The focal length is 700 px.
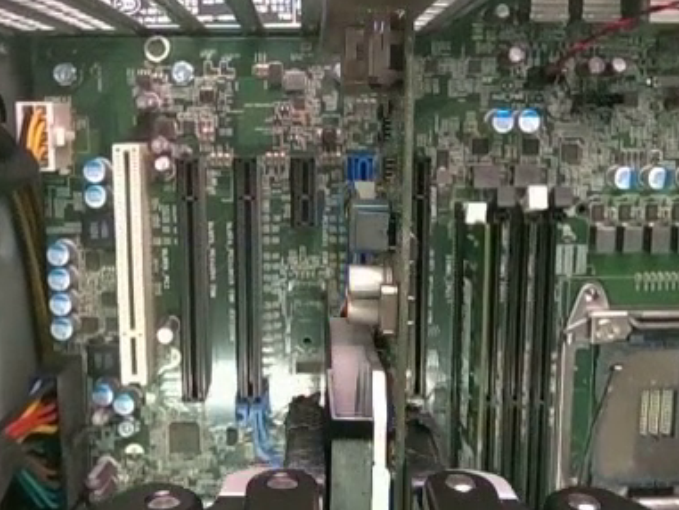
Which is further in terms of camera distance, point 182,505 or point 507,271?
point 507,271

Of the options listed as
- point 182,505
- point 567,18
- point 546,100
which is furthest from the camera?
point 546,100

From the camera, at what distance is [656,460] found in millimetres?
280

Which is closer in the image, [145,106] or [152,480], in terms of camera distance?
[145,106]

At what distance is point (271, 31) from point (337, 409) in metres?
0.152

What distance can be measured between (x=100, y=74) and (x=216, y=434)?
5.53 inches

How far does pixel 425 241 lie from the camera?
25.9 centimetres

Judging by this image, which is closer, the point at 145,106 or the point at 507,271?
the point at 145,106

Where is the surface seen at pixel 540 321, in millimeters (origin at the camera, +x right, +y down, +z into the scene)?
(75, 25, 267)

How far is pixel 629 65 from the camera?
25.2cm

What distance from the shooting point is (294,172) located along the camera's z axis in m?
0.246

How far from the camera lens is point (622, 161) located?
0.852 ft

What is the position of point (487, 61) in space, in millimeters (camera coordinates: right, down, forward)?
(53, -70, 251)

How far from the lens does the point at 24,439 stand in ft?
0.755

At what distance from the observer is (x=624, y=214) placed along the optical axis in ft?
0.863

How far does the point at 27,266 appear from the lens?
252mm

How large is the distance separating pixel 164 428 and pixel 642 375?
0.183 m

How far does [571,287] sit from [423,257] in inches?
2.29

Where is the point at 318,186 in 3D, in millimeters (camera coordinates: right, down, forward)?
(-8, -25, 256)

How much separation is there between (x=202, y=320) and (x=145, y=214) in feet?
0.146

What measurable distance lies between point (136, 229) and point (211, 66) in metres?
0.063

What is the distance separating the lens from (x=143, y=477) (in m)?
0.272

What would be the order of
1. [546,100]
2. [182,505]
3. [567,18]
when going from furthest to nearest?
[546,100] → [567,18] → [182,505]
